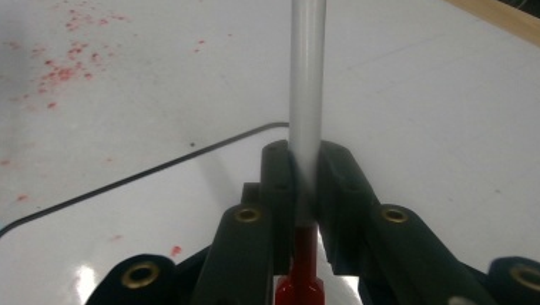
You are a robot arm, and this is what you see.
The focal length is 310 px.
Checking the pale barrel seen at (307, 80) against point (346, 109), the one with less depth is the pale barrel seen at (307, 80).
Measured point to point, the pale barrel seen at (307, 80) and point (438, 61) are 185 mm apart.
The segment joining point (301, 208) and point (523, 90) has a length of 206 mm.
